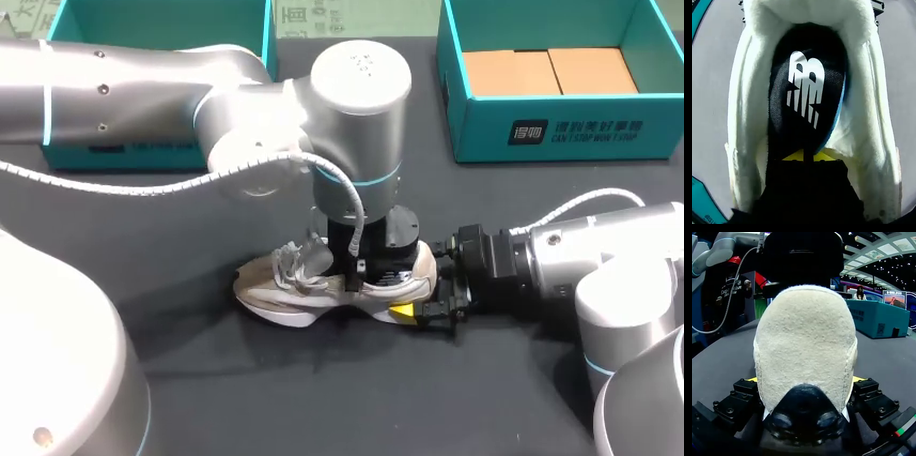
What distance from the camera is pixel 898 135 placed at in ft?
0.427

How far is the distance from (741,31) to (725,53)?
0.137 feet

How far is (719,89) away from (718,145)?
8.7 centimetres

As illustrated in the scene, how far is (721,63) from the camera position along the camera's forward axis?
0.440ft

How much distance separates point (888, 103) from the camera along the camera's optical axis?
12.7 cm

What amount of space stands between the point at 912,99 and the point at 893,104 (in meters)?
0.049

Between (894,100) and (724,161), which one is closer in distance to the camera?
(894,100)

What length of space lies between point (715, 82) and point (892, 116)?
0.265 meters

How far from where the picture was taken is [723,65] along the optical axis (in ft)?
0.440

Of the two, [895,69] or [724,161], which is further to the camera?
[724,161]

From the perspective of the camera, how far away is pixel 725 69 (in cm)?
13.5

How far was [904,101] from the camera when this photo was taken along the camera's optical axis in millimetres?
125

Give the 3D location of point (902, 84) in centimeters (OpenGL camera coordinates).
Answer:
(14.7, 3.9, -12.3)

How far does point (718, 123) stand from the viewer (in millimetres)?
142

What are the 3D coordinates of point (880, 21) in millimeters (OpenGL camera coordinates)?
(122, 148, -114)

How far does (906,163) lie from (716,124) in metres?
0.328

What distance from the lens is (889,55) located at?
0.120 metres

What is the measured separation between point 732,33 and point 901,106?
286 millimetres

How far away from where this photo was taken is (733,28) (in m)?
0.129

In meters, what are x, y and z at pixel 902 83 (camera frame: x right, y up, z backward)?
(0.144, 0.041, -0.123)
